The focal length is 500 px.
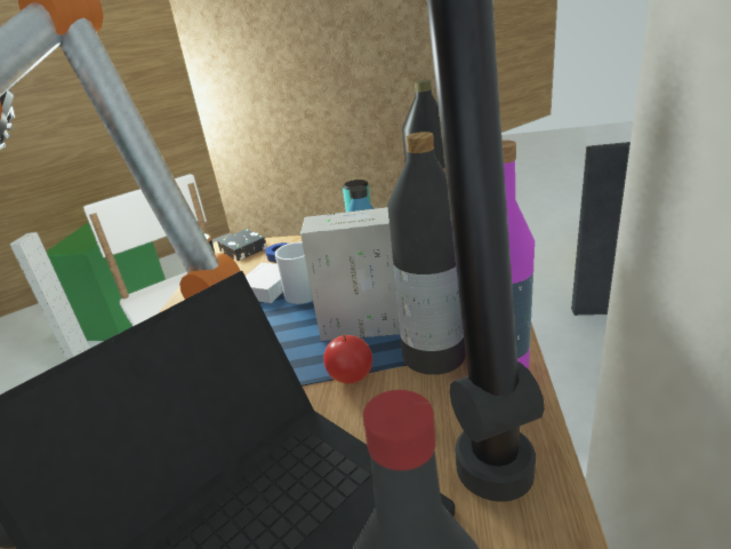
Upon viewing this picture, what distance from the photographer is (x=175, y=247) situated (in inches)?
26.94

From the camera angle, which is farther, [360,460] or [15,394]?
[360,460]

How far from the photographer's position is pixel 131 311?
182.9 centimetres

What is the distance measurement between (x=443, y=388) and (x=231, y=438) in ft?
0.91

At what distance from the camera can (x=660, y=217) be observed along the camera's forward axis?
0.90m

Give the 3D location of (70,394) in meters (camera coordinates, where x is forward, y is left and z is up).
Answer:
(0.472, 0.290, -0.117)

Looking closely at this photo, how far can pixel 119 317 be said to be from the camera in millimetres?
2500

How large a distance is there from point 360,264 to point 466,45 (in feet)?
1.28

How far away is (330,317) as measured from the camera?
0.76 m

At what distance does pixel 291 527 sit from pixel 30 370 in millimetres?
2469

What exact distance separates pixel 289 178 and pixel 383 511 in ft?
3.51

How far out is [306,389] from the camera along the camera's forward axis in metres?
0.69

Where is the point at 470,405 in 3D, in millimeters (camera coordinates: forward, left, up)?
(473, -96, -121)

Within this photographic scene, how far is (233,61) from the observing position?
43.30 inches

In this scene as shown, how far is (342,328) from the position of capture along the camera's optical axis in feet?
2.52

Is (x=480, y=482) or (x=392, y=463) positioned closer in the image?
(x=392, y=463)
